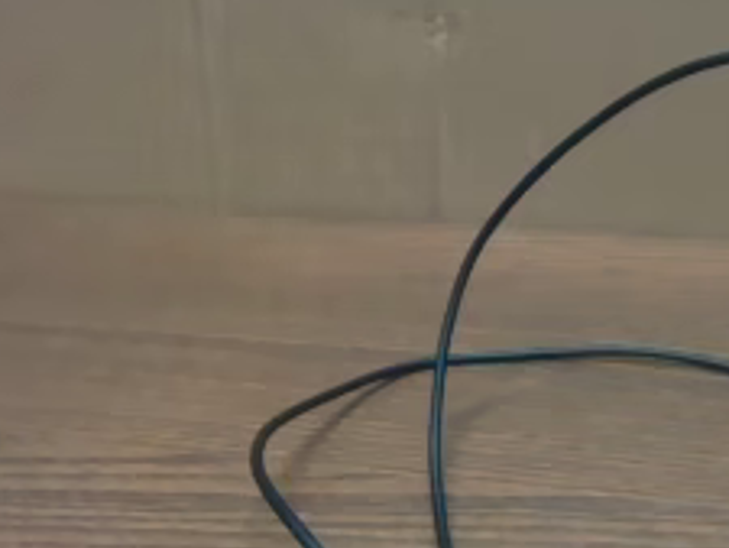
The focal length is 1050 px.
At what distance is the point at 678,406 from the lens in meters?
0.449

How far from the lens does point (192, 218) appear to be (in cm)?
69.2

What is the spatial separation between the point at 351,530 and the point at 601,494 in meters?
0.096

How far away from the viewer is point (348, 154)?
2.175 ft

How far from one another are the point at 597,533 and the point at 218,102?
1.312 feet

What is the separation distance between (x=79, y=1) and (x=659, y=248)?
1.261 feet

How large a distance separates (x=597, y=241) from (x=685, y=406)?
183 millimetres

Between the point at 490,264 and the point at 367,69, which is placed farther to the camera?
the point at 367,69

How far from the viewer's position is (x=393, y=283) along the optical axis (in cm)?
58.5

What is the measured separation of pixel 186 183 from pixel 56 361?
20.3 centimetres

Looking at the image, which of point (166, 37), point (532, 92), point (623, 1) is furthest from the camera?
point (166, 37)

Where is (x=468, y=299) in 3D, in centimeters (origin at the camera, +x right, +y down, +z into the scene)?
(5.7, 1.4, 55.7)

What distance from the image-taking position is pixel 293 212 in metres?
0.690

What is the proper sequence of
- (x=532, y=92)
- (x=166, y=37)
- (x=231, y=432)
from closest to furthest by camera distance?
(x=231, y=432), (x=532, y=92), (x=166, y=37)

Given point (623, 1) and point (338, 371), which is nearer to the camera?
point (338, 371)

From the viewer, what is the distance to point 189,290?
23.50 inches

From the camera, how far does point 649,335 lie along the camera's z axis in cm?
50.8

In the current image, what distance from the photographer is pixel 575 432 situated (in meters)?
0.439

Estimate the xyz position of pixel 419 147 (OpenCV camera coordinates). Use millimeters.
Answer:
(36, -77, 645)

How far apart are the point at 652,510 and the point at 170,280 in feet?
1.055

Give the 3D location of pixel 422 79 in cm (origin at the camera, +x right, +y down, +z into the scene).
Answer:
(3.7, -11.5, 62.8)

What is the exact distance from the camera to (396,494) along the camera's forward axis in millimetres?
414
